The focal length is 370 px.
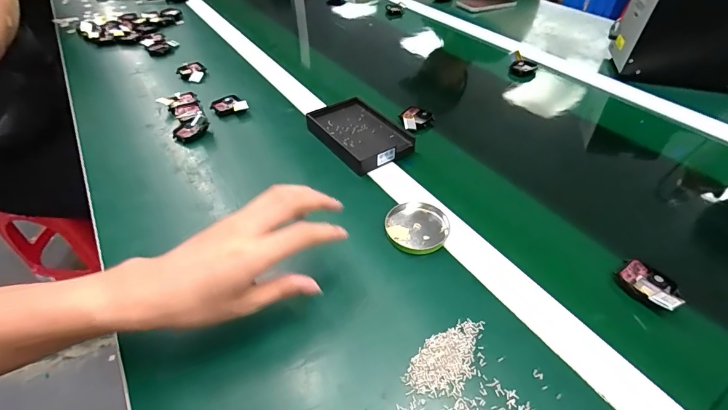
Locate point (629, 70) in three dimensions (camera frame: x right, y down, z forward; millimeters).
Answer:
(449, -227, 629)

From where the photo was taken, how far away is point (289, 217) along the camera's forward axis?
0.297 meters

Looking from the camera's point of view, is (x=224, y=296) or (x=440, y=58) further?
(x=440, y=58)

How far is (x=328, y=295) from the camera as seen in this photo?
346 millimetres

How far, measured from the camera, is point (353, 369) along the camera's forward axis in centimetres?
29.6

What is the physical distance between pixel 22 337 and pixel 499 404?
1.104 feet

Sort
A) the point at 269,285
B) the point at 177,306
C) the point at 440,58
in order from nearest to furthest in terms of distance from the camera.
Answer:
the point at 177,306 → the point at 269,285 → the point at 440,58

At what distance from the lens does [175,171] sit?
47.4cm

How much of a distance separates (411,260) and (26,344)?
1.004 feet

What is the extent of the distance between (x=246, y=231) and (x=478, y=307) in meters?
0.209

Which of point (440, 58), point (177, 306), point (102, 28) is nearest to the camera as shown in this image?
point (177, 306)

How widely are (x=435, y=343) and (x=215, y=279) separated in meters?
0.180

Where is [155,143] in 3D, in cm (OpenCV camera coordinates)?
(-28.7, -8.4, 51.1)

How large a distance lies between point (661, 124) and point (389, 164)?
0.536 metres

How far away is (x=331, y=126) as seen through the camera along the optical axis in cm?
51.0

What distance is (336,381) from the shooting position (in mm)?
291

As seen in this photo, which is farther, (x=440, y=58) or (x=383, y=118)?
(x=440, y=58)

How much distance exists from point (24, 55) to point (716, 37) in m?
1.255

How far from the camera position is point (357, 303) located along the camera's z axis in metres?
0.336

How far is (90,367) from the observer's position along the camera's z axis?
104.1 centimetres

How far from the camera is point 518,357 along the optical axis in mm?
298

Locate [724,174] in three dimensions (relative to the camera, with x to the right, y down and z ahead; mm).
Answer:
(659, -56, 681)

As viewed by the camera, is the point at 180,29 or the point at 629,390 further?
the point at 180,29
